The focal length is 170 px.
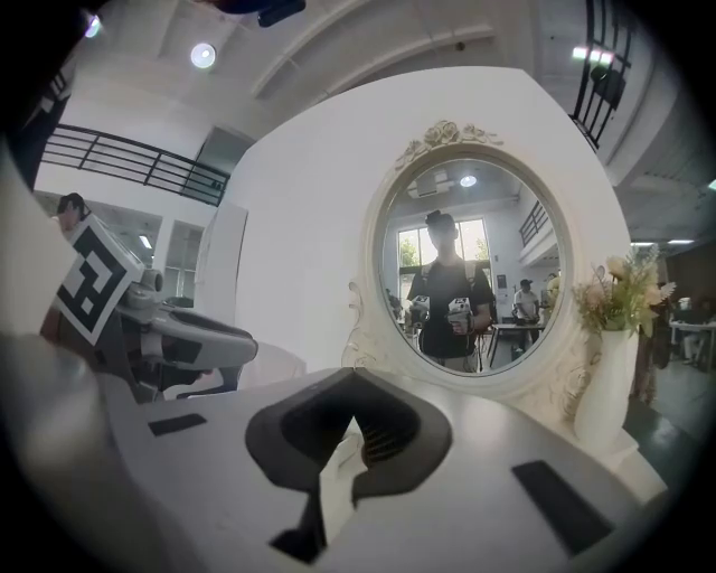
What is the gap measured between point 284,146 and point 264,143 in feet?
3.034

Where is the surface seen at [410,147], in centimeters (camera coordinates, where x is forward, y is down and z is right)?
(39.2, -39.0, 15.1)

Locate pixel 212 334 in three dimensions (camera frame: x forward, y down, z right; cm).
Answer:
(10.6, 4.0, -11.5)

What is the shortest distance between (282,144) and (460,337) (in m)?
1.725

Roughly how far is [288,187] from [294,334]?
2.647ft

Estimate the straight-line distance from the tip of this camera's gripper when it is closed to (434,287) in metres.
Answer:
0.334

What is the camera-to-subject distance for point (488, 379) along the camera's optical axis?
10.38 inches

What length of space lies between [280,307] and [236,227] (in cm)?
99.8

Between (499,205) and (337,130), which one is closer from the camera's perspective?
(499,205)

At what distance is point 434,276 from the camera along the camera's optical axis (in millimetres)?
381

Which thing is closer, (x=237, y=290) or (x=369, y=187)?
(x=369, y=187)

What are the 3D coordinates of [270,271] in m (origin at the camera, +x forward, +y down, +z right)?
(0.840, -0.066, -0.463)

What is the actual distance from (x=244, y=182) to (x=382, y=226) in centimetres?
210.3

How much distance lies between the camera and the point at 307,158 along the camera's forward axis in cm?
79.0

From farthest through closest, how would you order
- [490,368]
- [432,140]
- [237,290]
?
[237,290], [432,140], [490,368]

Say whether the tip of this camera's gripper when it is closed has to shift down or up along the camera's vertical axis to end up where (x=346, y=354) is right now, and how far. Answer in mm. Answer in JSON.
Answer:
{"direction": "down", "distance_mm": 150}

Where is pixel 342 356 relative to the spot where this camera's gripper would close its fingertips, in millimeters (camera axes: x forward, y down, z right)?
(359, 158, -34)

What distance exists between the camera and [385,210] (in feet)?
1.477

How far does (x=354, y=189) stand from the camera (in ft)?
1.762

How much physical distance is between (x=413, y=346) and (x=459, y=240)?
27.7 cm

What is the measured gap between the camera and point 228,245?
1.161 metres

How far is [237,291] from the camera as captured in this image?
1148mm

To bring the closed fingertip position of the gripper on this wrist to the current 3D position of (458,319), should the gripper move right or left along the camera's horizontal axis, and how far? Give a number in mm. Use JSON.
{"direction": "right", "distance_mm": 231}

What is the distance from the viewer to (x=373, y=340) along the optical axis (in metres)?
0.422

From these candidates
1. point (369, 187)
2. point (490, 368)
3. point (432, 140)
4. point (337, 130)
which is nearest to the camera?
point (490, 368)

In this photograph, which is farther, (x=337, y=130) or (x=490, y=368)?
(x=337, y=130)

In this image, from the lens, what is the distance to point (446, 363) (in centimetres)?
33.0
